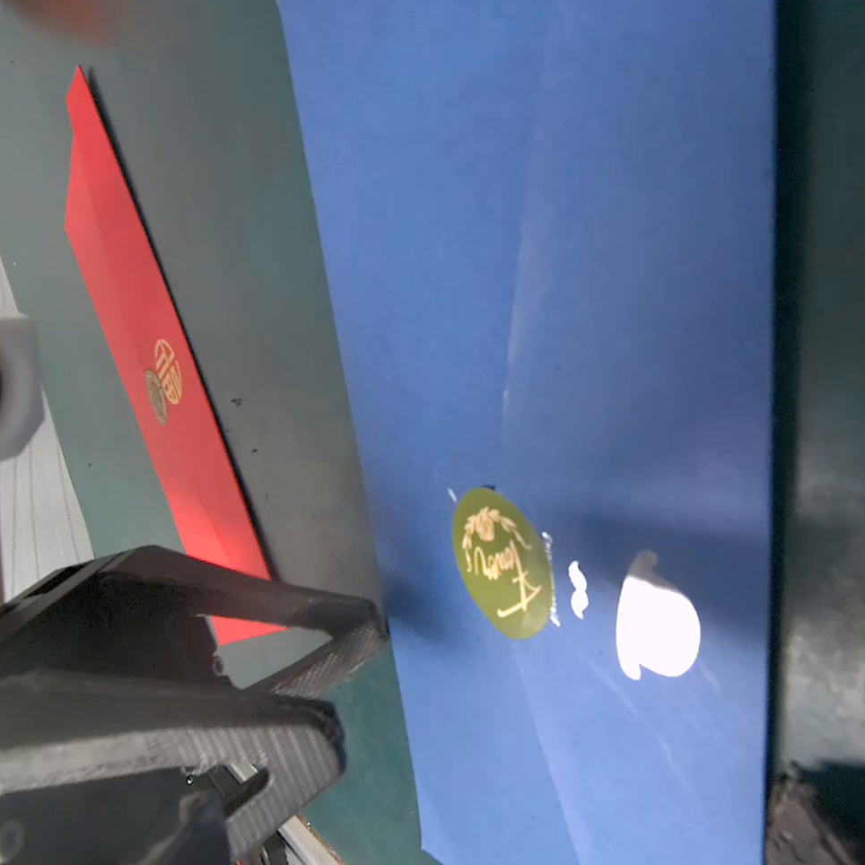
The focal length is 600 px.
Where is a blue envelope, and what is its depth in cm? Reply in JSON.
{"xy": [536, 108], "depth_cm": 9.5}
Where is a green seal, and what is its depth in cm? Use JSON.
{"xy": [500, 549], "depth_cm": 12.9}
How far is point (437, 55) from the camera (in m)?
0.107
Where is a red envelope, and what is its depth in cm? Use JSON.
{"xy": [105, 227], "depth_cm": 26.5}
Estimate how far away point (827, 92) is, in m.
0.068
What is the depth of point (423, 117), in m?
0.113
